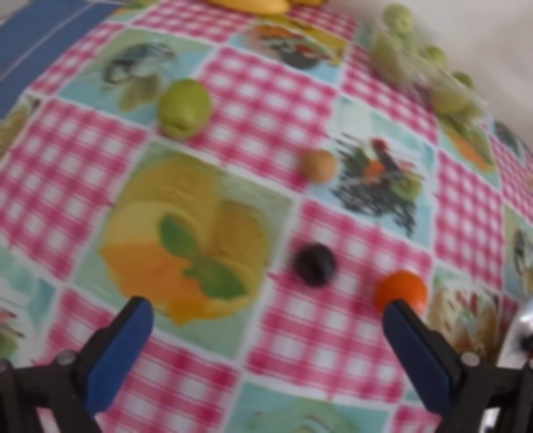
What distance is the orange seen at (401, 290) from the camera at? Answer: roughly 5.9 in
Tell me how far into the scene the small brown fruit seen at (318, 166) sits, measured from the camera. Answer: roughly 7.1 in
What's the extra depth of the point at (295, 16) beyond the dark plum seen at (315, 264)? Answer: roughly 5.3 in
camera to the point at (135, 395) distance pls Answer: roughly 4.8 in
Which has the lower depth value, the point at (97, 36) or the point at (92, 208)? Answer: the point at (92, 208)
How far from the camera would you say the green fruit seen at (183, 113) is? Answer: roughly 6.4 in
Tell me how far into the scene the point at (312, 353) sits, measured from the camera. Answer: roughly 6.1 in
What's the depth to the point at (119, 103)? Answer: roughly 7.4 in
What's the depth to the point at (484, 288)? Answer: roughly 7.9 in
